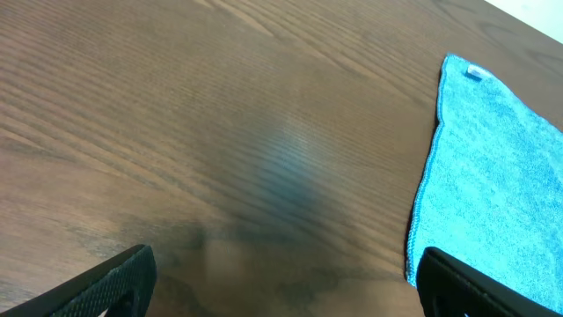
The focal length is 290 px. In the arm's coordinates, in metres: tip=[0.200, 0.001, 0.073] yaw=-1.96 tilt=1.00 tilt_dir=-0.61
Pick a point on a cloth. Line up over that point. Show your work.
Cloth: at (487, 210)
Spot straight below the gripper: (232, 284)
Offset right in the picture ≈ 0.231 m
Offset up in the picture ≈ 0.071 m
Picture right, in the arm's axes = (cos(yaw), sin(yaw)) = (cos(-1.96), sin(-1.96)) = (-0.379, -0.925)
Picture up, in the arm's axes = (-sin(yaw), cos(yaw)) = (0.925, -0.379)
Move = offset right · picture right + offset up · picture up = 0.231 · (-0.379, -0.925) + 0.071 · (0.925, -0.379) = (-0.022, -0.241) m
Target = tip + move = (0.200, 0.001) + (-0.022, -0.241) = (0.178, -0.240) m
Length of the move = √((-0.022)² + (-0.241)²) = 0.242 m
Already lined up (within 0.02 m)? 0.242 ≥ 0.02, so no
